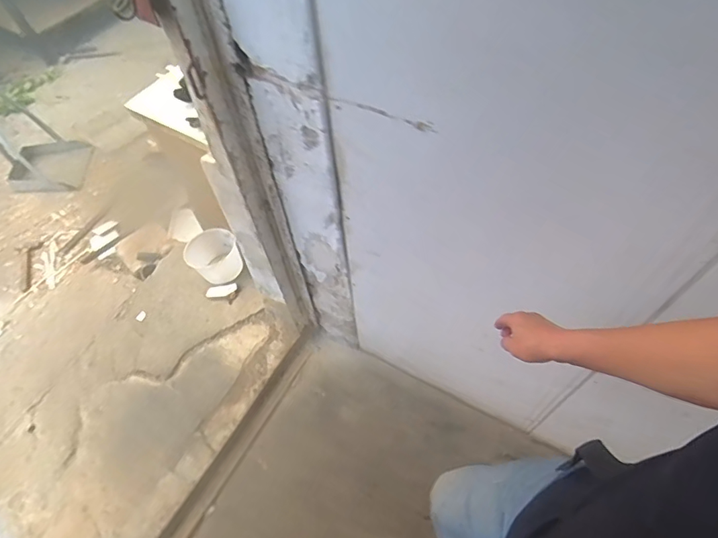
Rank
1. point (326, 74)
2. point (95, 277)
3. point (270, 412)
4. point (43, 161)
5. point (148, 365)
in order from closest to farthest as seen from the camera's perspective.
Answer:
point (326, 74) → point (270, 412) → point (148, 365) → point (95, 277) → point (43, 161)

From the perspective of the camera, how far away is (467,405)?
1.433 metres

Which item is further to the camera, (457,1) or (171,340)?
(171,340)

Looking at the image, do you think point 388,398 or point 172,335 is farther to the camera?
point 172,335

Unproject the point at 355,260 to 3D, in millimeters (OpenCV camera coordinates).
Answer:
(-4, -19, 1059)

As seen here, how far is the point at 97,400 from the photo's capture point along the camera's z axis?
156.6 centimetres

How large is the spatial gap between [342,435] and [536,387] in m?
0.611

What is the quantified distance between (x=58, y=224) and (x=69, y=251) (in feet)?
0.561

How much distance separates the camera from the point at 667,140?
1.580 feet

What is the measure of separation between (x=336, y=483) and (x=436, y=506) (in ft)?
1.960

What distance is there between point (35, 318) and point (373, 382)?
4.527 ft

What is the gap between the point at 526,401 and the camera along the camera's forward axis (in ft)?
3.927

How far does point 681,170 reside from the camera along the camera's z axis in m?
0.507

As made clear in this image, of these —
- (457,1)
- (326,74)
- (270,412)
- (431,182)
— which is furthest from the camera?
(270,412)

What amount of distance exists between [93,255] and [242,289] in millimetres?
849

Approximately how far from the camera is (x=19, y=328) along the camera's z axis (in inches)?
76.29

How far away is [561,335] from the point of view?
58.8 cm

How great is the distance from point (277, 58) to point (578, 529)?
26.75 inches

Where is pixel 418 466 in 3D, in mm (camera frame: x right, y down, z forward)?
(182, 591, 1365)

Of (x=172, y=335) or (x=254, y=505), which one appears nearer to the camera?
(x=254, y=505)

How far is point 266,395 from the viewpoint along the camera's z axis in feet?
4.863

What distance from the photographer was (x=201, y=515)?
1326 millimetres

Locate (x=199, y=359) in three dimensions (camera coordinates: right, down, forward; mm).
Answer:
(-517, 297, 1573)
